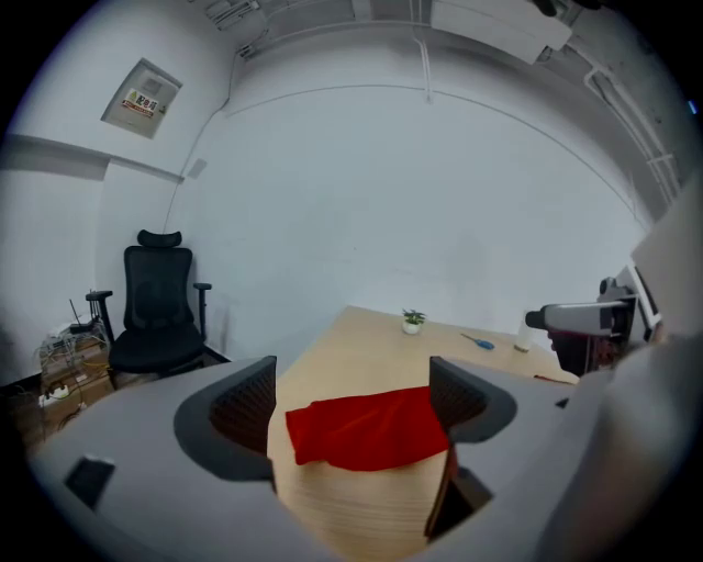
Q1. What is the distance between the camera and the surface at x=468, y=305 (centimetres)?
A1. approx. 71.5 centimeters

Q2. What is the distance between the camera and the surface at x=225, y=338 (centimetres)?
A2. approx. 100.2 centimeters

Q3. I want to know how far the surface at x=246, y=277 is from the surface at x=433, y=152. In centimetres, please.
A3. approx. 125.1 centimeters

Q4. Need depth of the surface at x=433, y=152 from the camera. In centimetres, please.
A4. approx. 66.8 centimeters

Q5. What distance separates the surface at x=477, y=351 from the camera (centimetres)?
A5. approx. 47.2 centimeters

Q6. How far off is the surface at x=478, y=373 from whoever took this picture (centimetres)?
A6. approx. 7.0 centimeters

Q7. Find the distance between the surface at x=246, y=277 and the camera. In centimetres, please.
A7. approx. 90.5 centimeters

Q8. Find out if the surface at x=263, y=303 is farther than 40 centimeters from the camera
Reply YES or NO.
A8. YES

